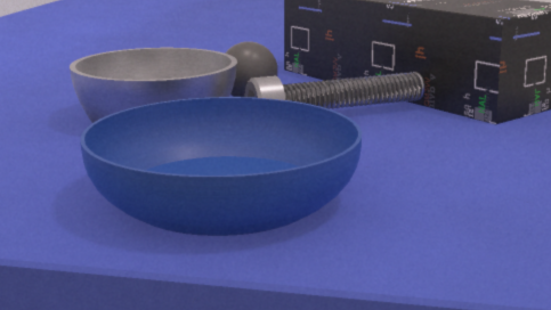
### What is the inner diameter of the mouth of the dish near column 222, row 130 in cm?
13.1 centimeters

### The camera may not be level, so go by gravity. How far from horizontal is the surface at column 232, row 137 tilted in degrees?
55 deg

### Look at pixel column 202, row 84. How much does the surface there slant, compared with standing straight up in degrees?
7 deg

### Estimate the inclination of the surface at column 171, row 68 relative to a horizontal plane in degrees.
75 deg

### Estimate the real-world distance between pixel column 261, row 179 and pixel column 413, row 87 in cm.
24.9 centimeters

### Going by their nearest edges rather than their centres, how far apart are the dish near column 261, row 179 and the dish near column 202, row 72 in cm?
3.7 centimeters

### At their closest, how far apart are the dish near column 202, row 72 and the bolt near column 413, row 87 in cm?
0.8 centimeters

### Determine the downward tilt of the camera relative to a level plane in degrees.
18 deg

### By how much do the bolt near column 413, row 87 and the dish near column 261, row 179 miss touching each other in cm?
5.3 centimeters

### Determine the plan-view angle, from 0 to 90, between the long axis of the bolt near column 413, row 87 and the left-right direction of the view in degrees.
21 deg

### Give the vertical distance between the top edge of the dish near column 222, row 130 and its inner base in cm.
3.0 centimeters

